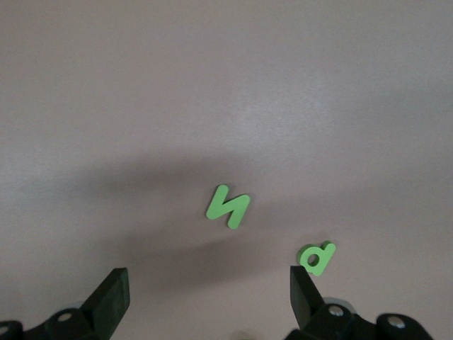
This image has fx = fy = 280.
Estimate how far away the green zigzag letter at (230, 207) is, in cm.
23.9
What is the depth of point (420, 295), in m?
0.25
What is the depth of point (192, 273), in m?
0.24
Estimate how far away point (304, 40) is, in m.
0.23
